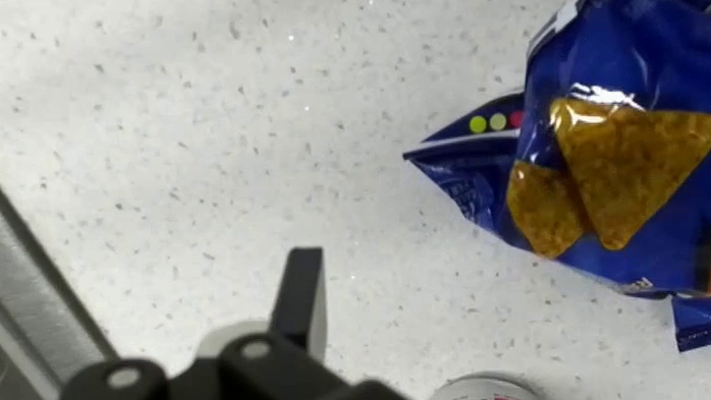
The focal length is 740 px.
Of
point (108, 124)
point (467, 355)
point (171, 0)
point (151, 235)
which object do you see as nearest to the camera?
point (171, 0)

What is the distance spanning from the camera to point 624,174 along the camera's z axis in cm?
19.8

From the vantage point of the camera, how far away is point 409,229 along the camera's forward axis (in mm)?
273

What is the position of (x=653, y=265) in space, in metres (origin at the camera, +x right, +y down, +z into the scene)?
(0.086, 0.019, 0.212)

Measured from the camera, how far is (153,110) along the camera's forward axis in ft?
0.83

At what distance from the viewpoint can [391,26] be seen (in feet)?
0.76

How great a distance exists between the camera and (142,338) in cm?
31.0

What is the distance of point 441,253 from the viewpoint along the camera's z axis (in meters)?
0.28

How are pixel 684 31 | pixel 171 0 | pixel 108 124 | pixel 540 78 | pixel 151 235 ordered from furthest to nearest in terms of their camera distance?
pixel 151 235 > pixel 108 124 > pixel 171 0 > pixel 540 78 > pixel 684 31

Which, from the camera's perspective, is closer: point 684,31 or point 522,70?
point 684,31

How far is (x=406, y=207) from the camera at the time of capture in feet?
0.88

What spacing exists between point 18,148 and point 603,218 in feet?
0.65

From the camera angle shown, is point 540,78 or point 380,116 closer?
point 540,78

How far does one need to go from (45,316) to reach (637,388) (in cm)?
24.4

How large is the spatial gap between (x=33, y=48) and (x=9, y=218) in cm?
7.0

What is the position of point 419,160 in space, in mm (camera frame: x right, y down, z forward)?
(20, -12, 229)

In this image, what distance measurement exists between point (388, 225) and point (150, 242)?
9.0cm

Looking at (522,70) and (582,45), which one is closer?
(582,45)

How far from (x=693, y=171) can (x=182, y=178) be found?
0.552 feet

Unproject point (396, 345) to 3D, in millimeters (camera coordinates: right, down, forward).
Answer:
(17, 59, 303)

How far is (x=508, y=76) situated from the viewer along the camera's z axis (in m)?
0.24

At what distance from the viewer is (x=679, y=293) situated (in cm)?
22.1

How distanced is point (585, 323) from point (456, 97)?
0.11 meters
